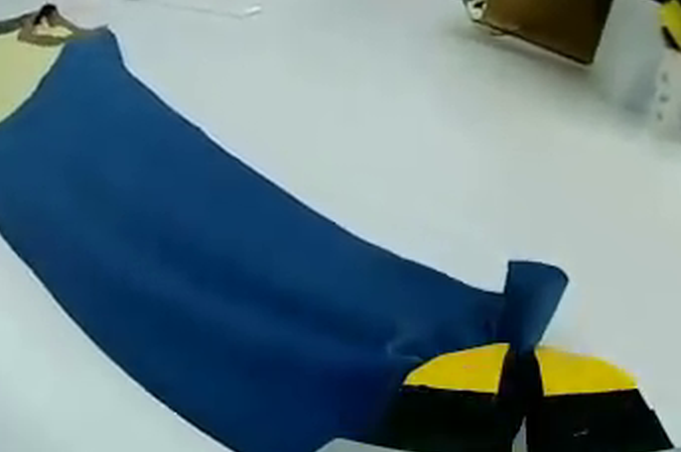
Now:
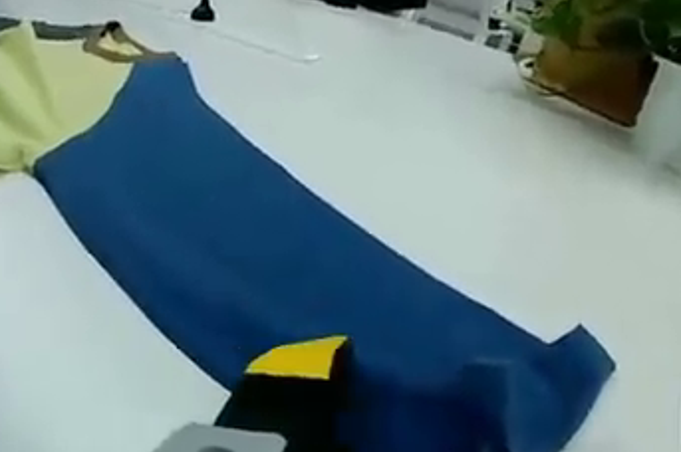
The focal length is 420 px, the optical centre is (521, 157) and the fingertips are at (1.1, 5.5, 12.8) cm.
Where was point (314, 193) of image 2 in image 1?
[235, 156]
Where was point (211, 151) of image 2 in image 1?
[135, 126]
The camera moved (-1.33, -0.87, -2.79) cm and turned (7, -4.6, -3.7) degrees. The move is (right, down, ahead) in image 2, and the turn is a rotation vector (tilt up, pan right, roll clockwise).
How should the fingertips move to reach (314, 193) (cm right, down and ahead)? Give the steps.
Same point in image 1: (235, 156)
Lens distortion: too large to triangulate
Depth by eye ≈ 20.6 cm
Right of the camera ≈ -11.2 cm
Down from the camera ≈ 1.9 cm
From the fingertips = (right, down, depth) - fingertips = (-11.2, 1.9, 20.6) - (1.1, 5.5, 12.8) = (-12.3, -3.6, 7.8) cm
Between the fingers? no
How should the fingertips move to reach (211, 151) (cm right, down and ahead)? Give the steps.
Same point in image 1: (135, 126)
Lens distortion: too large to triangulate
Depth by eye ≈ 19.5 cm
Right of the camera ≈ -18.0 cm
Down from the camera ≈ -0.3 cm
From the fingertips = (right, down, depth) - fingertips = (-18.0, -0.3, 19.5) - (1.1, 5.5, 12.8) = (-19.1, -5.8, 6.7) cm
Between the fingers? no
